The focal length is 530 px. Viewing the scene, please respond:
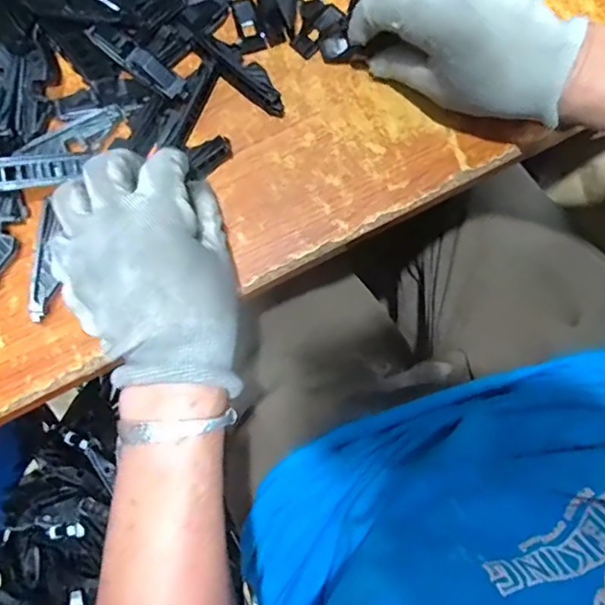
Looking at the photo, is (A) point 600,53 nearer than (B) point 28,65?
Yes

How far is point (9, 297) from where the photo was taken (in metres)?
0.343

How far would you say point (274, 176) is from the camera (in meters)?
0.351

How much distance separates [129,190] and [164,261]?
47 mm

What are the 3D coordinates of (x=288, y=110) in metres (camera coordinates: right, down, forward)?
(-0.010, -0.133, 0.357)

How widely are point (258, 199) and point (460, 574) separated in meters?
0.241

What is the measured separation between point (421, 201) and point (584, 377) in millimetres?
191

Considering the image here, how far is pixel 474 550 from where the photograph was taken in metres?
0.264

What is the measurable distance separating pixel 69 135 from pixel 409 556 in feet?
1.073

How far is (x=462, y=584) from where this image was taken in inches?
9.72

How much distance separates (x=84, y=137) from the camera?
0.345 metres

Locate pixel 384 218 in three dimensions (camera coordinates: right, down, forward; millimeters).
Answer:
(54, -57, 347)

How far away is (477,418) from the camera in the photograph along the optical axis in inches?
14.93

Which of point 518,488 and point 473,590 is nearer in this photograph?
point 473,590

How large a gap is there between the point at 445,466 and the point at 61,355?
0.255 metres

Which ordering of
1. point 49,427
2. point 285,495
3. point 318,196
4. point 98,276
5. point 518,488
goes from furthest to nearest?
point 49,427 → point 285,495 → point 318,196 → point 518,488 → point 98,276

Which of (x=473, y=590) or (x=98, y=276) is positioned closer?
(x=473, y=590)

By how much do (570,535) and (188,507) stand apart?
0.185 m

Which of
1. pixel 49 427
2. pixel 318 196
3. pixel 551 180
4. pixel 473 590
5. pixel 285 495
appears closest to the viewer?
pixel 473 590

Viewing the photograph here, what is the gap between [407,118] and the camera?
35.9 centimetres

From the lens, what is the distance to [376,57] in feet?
1.110

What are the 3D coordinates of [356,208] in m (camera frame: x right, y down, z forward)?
(0.036, -0.064, 0.348)

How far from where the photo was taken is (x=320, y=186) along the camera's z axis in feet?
1.152
